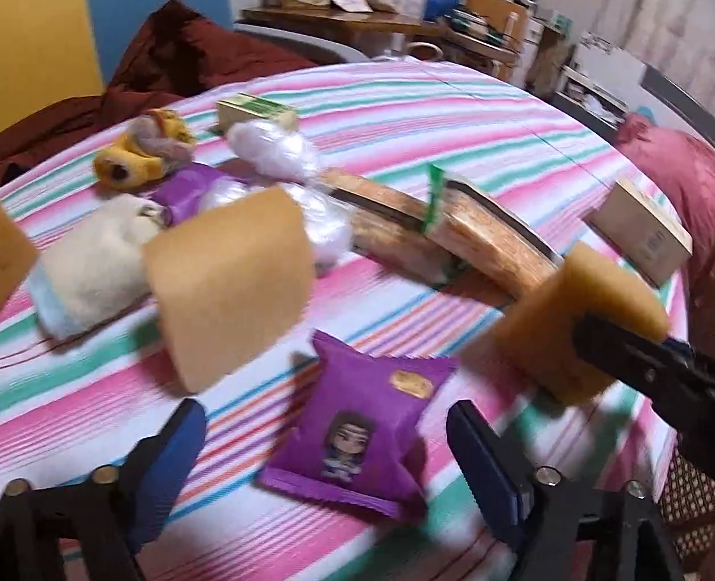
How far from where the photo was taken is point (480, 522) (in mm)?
109

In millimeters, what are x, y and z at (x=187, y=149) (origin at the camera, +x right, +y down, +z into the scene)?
(-119, -102, 213)

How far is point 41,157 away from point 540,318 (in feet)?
2.696

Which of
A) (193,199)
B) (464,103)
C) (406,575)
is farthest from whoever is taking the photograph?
(464,103)

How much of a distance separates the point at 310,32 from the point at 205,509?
108.6 centimetres

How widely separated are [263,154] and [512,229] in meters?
0.163

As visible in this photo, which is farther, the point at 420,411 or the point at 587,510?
the point at 420,411

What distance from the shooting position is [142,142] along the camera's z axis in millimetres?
182

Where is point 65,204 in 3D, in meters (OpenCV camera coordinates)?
(-0.220, -0.070, 0.191)

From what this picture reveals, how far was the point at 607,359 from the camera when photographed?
0.104 metres

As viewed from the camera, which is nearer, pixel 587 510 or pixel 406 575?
pixel 587 510

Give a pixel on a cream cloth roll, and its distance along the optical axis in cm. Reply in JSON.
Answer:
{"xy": [95, 267], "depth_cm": 11.9}

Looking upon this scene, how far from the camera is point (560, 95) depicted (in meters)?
1.898

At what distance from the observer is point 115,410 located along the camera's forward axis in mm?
114

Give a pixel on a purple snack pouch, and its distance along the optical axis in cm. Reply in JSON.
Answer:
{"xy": [357, 421], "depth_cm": 10.3}

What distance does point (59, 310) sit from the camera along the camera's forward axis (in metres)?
0.109

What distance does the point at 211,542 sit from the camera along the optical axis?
0.299 ft

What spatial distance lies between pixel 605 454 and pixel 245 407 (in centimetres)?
17.9

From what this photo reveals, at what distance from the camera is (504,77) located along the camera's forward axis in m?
1.665
